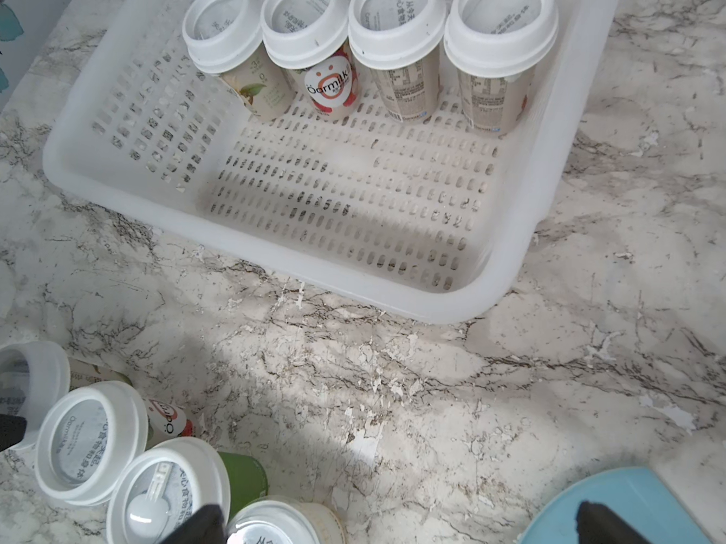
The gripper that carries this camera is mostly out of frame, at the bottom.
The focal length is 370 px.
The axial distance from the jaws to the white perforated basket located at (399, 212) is 25 cm.
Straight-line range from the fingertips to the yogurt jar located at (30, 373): 29 cm.
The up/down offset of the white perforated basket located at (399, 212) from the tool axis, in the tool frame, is 3 cm up.
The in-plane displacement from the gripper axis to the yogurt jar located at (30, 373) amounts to 25 cm left and 5 cm down.
